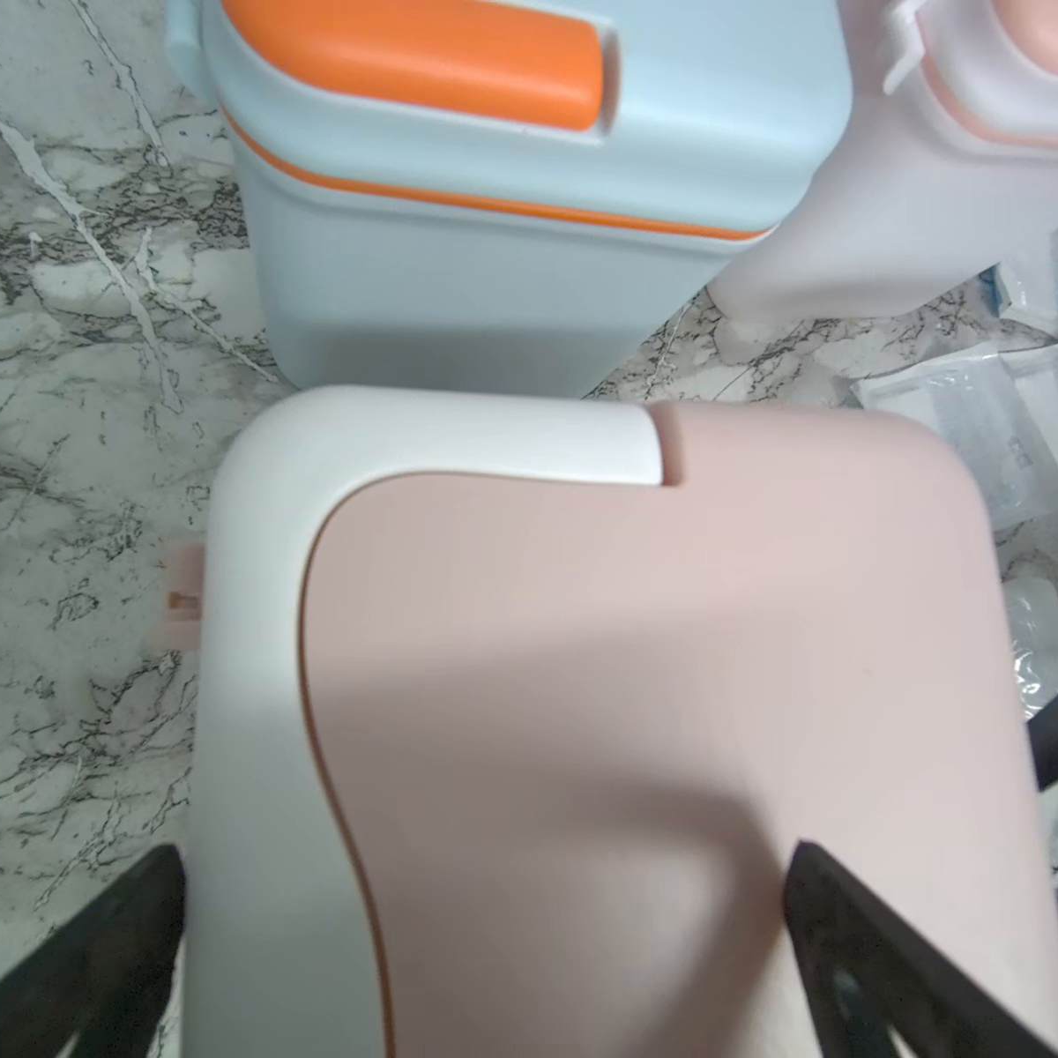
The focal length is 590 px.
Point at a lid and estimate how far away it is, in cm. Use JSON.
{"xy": [644, 115], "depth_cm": 12.3}
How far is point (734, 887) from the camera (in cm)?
9.1
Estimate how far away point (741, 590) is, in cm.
10.1
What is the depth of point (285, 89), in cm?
11.3
